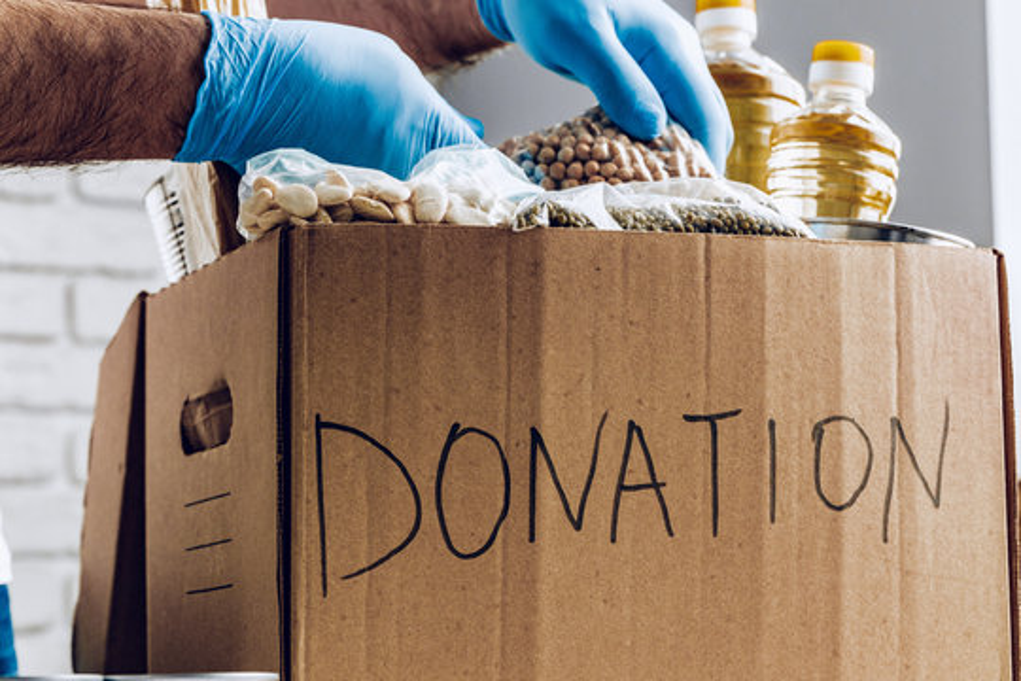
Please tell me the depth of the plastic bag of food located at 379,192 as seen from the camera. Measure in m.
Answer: I'd say 0.870 m.
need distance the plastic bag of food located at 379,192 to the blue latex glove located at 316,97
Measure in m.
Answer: They're about 0.250 m apart.
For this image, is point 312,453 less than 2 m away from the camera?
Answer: Yes
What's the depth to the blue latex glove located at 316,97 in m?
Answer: Somewhere near 1.100 m.
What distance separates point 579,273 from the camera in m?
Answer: It's 0.857 m away.
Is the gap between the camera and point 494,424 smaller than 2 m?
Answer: Yes
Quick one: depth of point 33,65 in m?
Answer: Looks like 1.038 m.
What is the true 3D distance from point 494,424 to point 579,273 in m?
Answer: My estimate is 0.085 m.
